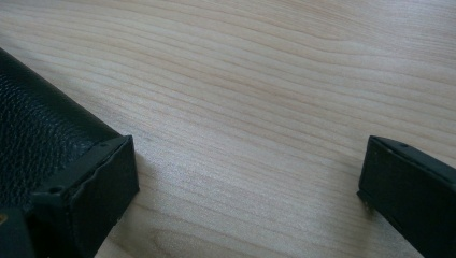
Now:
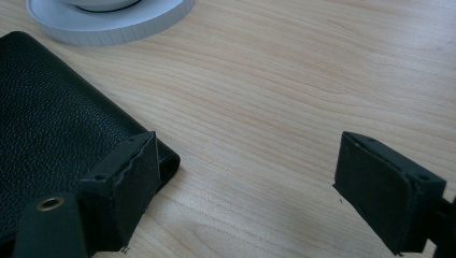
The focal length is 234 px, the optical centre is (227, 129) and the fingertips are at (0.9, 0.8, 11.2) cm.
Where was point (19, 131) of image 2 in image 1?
out of view
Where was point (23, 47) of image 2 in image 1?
out of view
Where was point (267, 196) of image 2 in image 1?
[251, 182]
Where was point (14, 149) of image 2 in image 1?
out of view
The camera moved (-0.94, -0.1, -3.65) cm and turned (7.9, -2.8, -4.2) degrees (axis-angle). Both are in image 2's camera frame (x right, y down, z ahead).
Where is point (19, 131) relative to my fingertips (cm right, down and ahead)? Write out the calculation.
Same point in image 1: out of view, so can't triangulate
Depth ≈ 13.3 cm
Right of the camera = (x − centre x) × depth ÷ focal length = (19 − 227) × 13.3 ÷ 234 = -11.8 cm
Down from the camera = (y − centre y) × depth ÷ focal length = (131 − 129) × 13.3 ÷ 234 = 0.1 cm
From the fingertips = (right, down, depth) − fingertips = (-11.8, 0.1, 13.3) − (0.9, 0.8, 11.2) = (-12.7, -0.7, 2.1) cm
Between the fingers? no
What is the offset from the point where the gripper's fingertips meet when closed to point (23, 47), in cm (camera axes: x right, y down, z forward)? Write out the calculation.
Same point in image 1: out of view, so can't triangulate
Depth ≈ 17.2 cm
Right of the camera = (x − centre x) × depth ÷ focal length = (23 − 227) × 17.2 ÷ 234 = -15.0 cm
Down from the camera = (y − centre y) × depth ÷ focal length = (47 − 129) × 17.2 ÷ 234 = -6.0 cm
From the fingertips = (right, down, depth) − fingertips = (-15.0, -6.0, 17.2) − (0.9, 0.8, 11.2) = (-15.9, -6.8, 6.0) cm
Between the fingers? no
